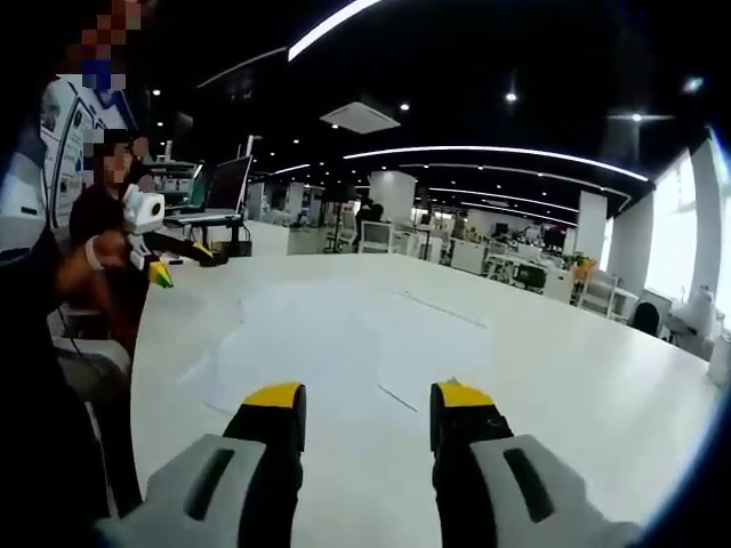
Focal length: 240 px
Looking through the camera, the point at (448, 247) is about 17.3 ft away.
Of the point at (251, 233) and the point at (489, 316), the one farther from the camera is the point at (251, 233).
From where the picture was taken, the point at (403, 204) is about 16.6 ft away.
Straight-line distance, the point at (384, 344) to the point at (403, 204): 16.7 ft.
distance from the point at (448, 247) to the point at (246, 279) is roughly 17.2 ft
